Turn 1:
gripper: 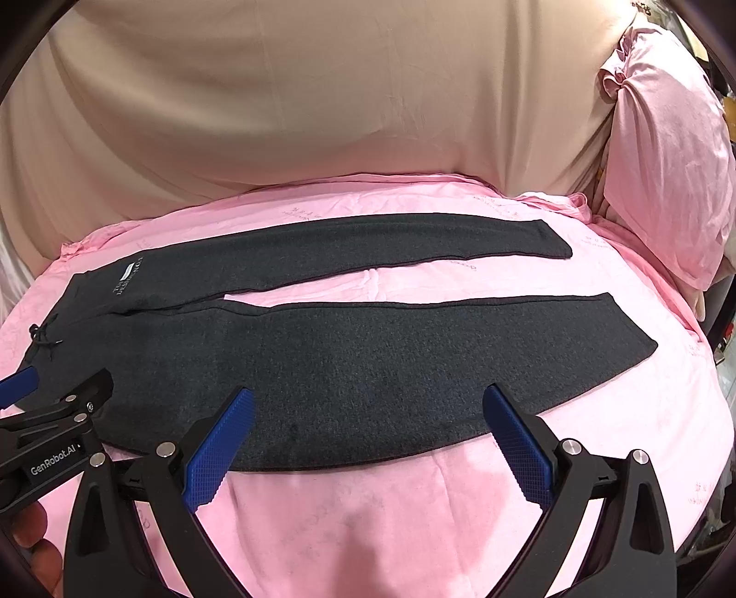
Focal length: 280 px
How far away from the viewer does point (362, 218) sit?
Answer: Around 42.0 centimeters.
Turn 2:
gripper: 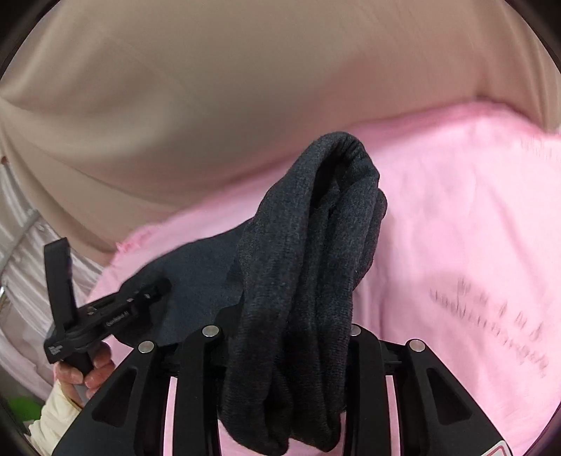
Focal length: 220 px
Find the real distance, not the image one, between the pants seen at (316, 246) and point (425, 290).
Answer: About 11.1 centimeters.
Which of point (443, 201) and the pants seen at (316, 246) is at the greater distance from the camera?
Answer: Looks like point (443, 201).
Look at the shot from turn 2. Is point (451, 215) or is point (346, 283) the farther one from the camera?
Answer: Point (451, 215), I'd say.
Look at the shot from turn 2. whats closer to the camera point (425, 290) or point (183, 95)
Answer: Point (425, 290) is closer.
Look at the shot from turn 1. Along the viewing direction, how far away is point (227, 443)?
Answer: It's 8.4 centimeters away.
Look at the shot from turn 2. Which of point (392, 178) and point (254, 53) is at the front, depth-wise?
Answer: Point (254, 53) sits closer.
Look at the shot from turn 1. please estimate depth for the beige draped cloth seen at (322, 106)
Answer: 36.3 centimeters or so.
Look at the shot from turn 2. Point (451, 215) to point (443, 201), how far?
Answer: Around 2.0 centimeters.
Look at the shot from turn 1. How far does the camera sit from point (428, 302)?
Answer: Estimated at 30.0 centimeters.
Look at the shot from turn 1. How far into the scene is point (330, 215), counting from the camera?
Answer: Depth: 47.1 centimeters.
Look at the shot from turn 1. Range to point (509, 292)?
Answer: Roughly 31.4 centimeters from the viewpoint.
